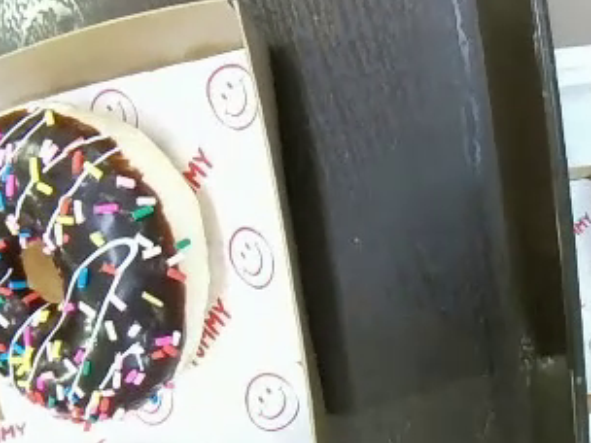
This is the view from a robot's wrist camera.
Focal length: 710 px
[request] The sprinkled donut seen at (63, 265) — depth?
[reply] 7.6 inches
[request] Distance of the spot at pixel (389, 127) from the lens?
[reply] 7.5 inches
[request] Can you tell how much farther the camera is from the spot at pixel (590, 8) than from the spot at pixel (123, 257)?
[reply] 6.0 inches
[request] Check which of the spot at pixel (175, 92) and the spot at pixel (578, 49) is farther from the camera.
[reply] the spot at pixel (578, 49)
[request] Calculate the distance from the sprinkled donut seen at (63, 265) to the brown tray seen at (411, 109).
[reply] 4.2 inches
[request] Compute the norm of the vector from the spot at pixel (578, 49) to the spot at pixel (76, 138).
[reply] 9.7 inches
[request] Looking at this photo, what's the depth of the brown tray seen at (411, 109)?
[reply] 7.4 inches
